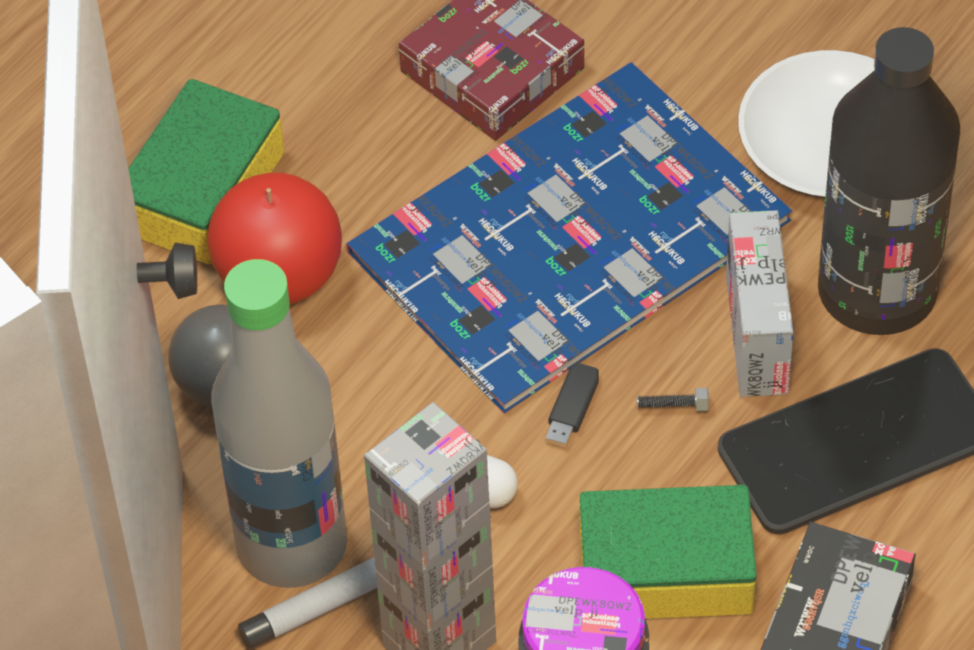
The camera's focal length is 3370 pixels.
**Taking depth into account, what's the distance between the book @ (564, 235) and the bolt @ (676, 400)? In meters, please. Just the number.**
0.13

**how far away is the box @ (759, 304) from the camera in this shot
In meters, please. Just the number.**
1.81

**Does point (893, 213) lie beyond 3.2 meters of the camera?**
nope

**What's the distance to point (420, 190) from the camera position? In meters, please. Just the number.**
1.94

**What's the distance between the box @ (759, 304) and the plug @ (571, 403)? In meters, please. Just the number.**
0.12

